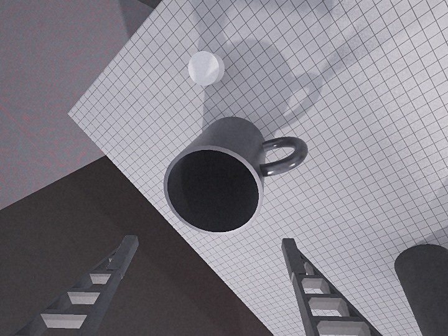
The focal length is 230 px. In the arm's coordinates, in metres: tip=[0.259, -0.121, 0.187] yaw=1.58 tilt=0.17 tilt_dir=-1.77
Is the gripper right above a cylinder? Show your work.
Cylinder: pixel (206, 67)
Where the gripper would land: (238, 158)
Error right in the picture: about -0.029 m
Error up in the picture: about 0.092 m
Picture right, in the arm's axes = (cos(yaw), sin(yaw)) = (cos(1.58), sin(1.58)) = (-0.009, 1.000)
Picture up, in the arm's axes = (-sin(yaw), cos(yaw)) = (-1.000, -0.009)
Move = error right * picture right + error up * picture up = -0.029 * (-0.009, 1.000) + 0.092 * (-1.000, -0.009) = (-0.092, -0.030) m
Goal = tip + move = (0.259, -0.121) + (-0.092, -0.030) = (0.167, -0.151) m
Distance to move = sqrt((-0.092)^2 + (-0.030)^2) = 0.097 m
Lined up (within 0.02 m)? 0.097 >= 0.02, so no
